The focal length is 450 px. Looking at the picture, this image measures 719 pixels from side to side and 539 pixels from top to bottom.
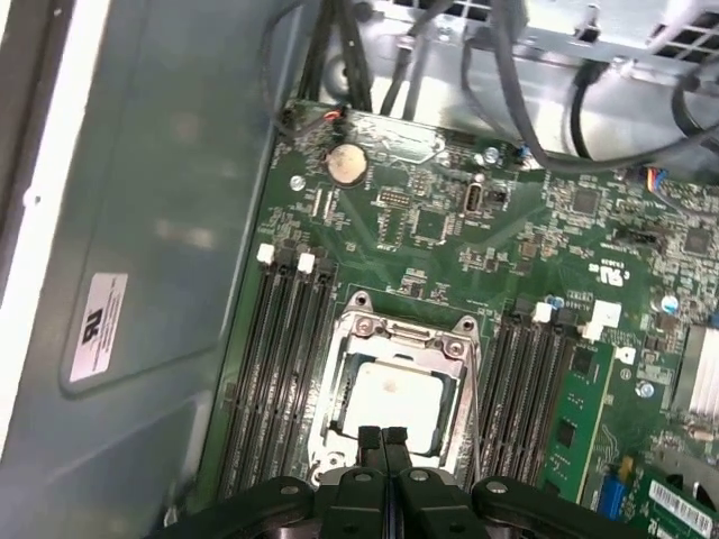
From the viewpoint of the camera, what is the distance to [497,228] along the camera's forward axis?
22.7 centimetres

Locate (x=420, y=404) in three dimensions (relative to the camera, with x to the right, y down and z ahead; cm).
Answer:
(3.1, 6.4, 21.9)

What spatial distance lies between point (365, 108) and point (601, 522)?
0.696ft

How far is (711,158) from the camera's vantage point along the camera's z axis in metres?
0.231

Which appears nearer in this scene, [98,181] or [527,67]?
[98,181]

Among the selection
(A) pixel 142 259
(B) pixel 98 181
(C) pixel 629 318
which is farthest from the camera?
(C) pixel 629 318

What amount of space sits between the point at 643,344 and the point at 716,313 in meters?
0.039

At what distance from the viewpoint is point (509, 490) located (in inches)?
4.19

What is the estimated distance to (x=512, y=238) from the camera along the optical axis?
22.6 cm

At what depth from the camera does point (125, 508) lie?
169 mm

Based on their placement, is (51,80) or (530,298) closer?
(51,80)

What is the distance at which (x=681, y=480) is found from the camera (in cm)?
18.1

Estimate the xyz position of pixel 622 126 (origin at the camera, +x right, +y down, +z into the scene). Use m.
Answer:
(0.143, -0.080, 0.238)

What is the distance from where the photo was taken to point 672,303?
0.715 ft

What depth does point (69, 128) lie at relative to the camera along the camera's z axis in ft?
0.280

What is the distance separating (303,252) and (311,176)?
0.130 feet

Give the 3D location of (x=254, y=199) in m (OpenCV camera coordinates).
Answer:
(-0.052, -0.038, 0.227)

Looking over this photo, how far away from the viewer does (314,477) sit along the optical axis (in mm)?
226

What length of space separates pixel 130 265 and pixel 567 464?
0.197 m

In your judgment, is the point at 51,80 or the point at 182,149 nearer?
the point at 51,80

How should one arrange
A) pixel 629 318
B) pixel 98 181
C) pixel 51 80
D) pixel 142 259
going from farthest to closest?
pixel 629 318 > pixel 142 259 > pixel 98 181 > pixel 51 80

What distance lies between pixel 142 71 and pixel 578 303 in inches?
8.31

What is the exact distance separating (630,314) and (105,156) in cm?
23.5
